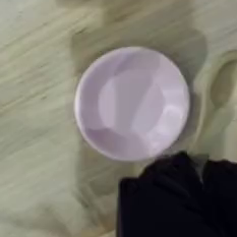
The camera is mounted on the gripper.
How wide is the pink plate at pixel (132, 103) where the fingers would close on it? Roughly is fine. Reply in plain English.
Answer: Maybe 3 inches.
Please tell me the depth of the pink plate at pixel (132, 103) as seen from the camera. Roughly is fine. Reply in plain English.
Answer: I'd say 10 inches.
